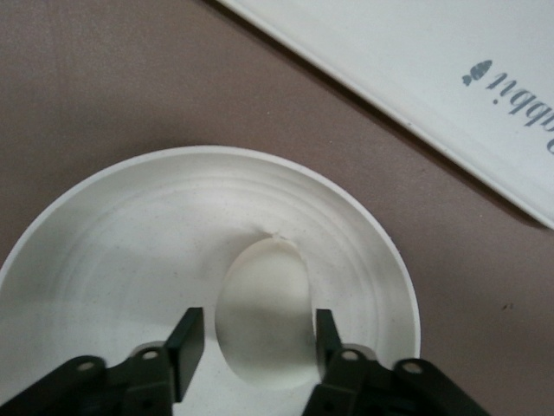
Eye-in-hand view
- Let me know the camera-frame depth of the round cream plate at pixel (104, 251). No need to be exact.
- 156 mm
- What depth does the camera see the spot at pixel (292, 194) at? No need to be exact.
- 155 mm
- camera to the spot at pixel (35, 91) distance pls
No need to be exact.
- 149 mm
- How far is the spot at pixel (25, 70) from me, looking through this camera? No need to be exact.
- 147 mm
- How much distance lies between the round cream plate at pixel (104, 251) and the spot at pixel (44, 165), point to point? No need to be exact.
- 49 mm
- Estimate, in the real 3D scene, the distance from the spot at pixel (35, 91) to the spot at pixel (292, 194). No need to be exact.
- 125 mm
